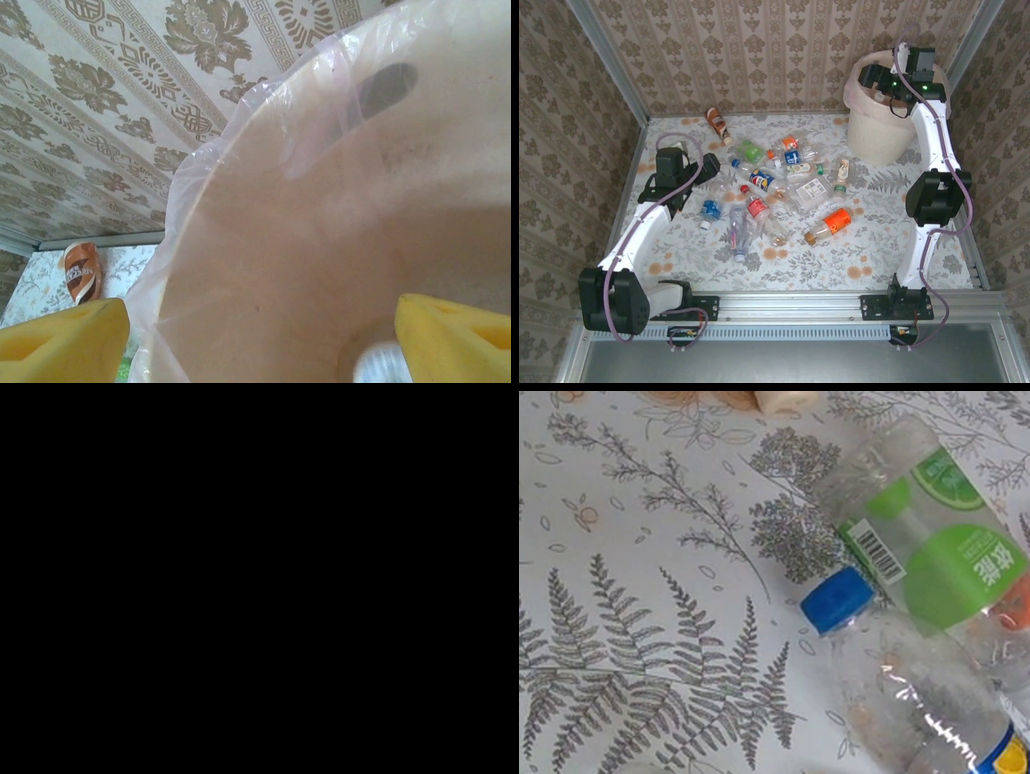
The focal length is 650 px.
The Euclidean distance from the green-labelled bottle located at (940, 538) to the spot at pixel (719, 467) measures 11 cm.
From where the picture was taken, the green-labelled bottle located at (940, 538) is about 30 cm away.
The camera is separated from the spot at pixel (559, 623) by 27 cm.
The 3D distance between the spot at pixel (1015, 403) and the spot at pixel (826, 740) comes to 29 cm.
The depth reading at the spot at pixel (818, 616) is 28 cm.
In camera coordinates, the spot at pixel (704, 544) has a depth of 31 cm.
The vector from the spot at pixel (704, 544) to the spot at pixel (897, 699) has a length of 11 cm.
